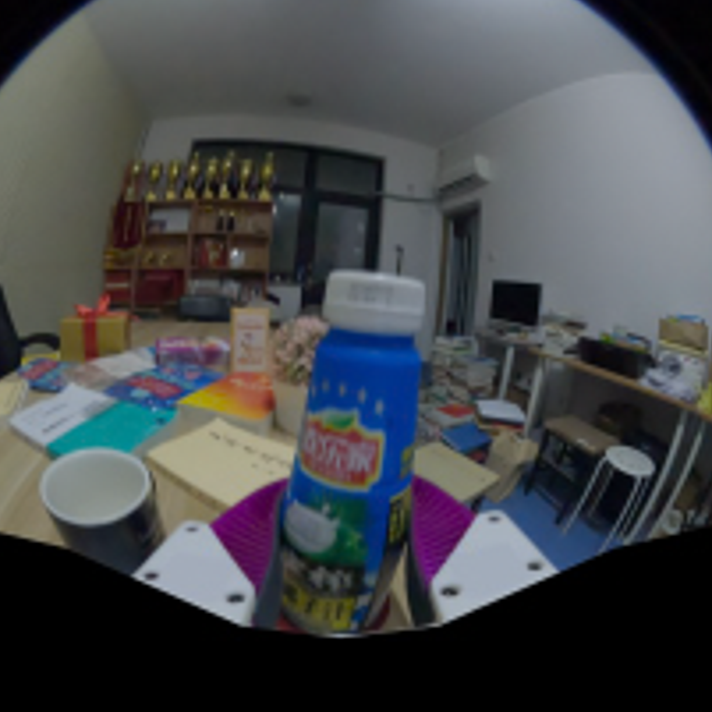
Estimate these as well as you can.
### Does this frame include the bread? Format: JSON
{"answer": false}

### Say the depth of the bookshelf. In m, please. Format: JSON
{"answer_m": 2.57}

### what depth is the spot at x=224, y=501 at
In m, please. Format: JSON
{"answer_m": 0.25}

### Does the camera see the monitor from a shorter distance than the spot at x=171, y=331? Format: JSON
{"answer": false}

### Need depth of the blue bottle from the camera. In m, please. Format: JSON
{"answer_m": 0.10}

